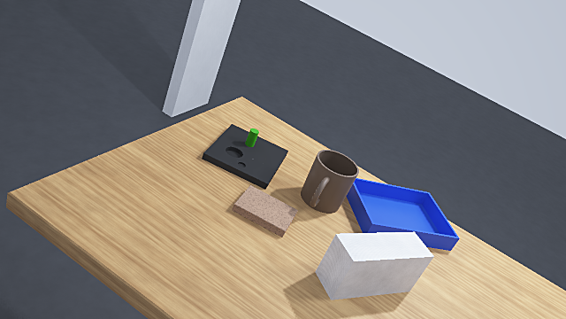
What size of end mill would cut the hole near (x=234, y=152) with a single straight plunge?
~3.5 centimetres
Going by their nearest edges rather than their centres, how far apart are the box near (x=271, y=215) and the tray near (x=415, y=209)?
~13.0 centimetres
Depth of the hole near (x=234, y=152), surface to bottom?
~0.9 centimetres
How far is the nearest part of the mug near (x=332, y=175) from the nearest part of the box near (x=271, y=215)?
~2.4 centimetres
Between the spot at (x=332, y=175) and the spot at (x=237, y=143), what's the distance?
~21.5 centimetres
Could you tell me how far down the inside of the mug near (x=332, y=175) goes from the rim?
~7.9 centimetres
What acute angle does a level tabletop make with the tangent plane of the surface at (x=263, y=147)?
~0 deg
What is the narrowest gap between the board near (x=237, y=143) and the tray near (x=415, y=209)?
~13.3 centimetres
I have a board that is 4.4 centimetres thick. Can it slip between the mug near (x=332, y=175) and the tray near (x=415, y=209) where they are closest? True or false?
false
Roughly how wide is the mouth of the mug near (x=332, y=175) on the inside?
~7.5 centimetres
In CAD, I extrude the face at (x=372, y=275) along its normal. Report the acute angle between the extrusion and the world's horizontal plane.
~0 deg
